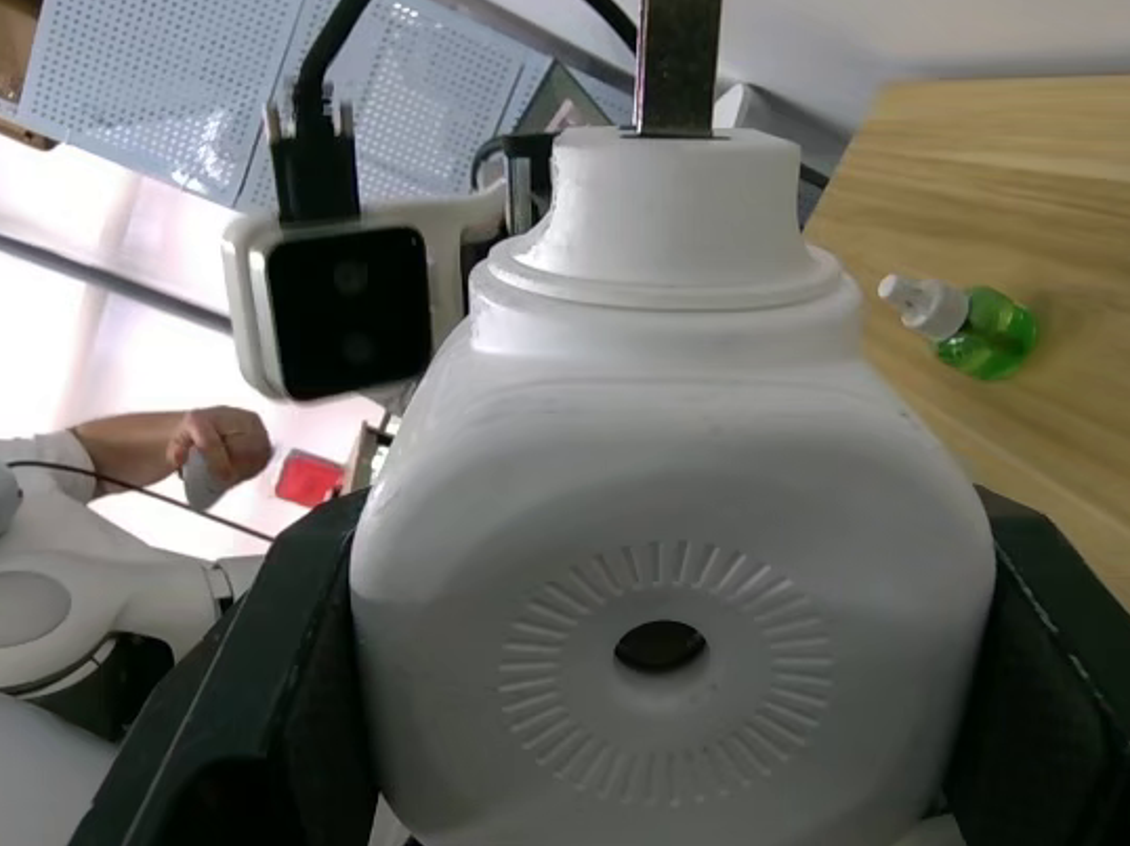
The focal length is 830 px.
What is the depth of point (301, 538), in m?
0.081
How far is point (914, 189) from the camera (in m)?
0.567
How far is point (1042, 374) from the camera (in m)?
0.402
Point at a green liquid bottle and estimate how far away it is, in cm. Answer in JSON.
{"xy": [981, 334], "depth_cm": 40.4}
